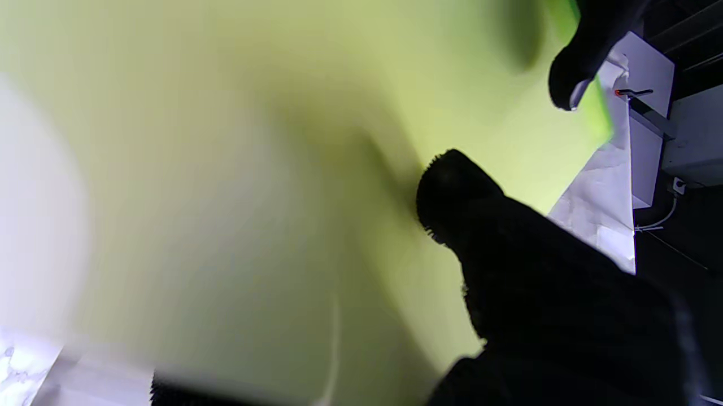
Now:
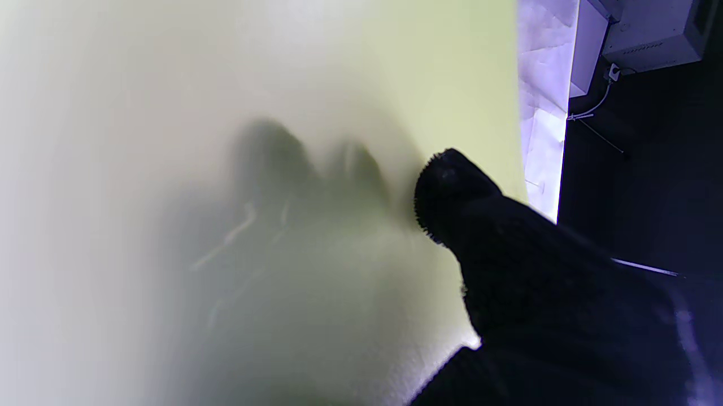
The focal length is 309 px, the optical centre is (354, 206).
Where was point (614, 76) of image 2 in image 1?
[680, 190]
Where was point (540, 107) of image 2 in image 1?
[603, 224]
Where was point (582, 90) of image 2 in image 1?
[646, 202]
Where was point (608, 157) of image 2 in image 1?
[689, 273]
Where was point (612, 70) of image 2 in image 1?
[675, 183]
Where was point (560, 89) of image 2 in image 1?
[622, 207]
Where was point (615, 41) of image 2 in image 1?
[675, 156]
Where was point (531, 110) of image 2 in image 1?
[593, 227]
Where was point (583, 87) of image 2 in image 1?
[646, 199]
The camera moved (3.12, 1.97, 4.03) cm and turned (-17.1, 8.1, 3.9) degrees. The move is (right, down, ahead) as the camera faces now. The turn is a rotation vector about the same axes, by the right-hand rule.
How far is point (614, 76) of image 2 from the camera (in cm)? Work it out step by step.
Same point in image 1: (680, 190)
Lens distortion: too large to triangulate
Estimated depth ≈ 171.8 cm
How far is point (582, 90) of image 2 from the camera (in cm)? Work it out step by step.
Same point in image 1: (646, 202)
Lens distortion: small
With the camera's turn undone = (646, 202) rotated by (17.1, -8.1, -3.9) degrees = (582, 95)
Parallax in y = 95 - 90 = 5 px, too small to triangulate
Estimated depth ≈ 168.3 cm
